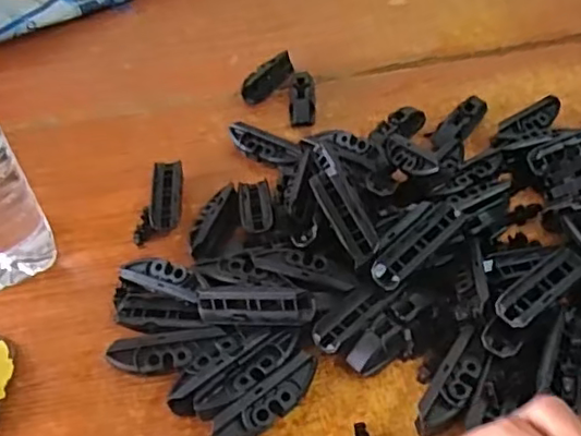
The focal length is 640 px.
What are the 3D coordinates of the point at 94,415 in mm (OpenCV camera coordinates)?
(-112, 113, 371)

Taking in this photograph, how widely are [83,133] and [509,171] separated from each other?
1.184 feet

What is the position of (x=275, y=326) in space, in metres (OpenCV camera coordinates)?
(-0.009, 0.063, 0.371)

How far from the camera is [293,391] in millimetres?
353

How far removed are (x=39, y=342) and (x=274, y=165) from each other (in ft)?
0.69

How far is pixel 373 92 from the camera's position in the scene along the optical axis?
57.3 cm

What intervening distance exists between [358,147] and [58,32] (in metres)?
0.40

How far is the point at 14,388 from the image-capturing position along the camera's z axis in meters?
0.39

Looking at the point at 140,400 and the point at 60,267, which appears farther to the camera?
the point at 60,267

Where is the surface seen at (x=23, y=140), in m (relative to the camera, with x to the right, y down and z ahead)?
(-0.233, -0.068, 0.568)

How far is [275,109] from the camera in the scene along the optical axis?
56.6 cm

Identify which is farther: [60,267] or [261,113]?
[261,113]

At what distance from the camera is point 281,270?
408 millimetres

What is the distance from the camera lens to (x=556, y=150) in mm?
464

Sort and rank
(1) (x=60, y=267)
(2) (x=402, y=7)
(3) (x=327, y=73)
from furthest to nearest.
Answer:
(2) (x=402, y=7) → (3) (x=327, y=73) → (1) (x=60, y=267)

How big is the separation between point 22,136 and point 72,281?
188 millimetres

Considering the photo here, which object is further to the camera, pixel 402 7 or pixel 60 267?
pixel 402 7

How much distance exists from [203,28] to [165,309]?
0.38 m

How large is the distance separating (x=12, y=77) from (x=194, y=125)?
21.4 centimetres

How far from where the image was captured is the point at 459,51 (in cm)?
60.5

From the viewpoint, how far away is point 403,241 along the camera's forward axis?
1.310 feet

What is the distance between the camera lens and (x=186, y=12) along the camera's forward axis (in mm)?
711

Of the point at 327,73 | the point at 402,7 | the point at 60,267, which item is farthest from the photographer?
the point at 402,7
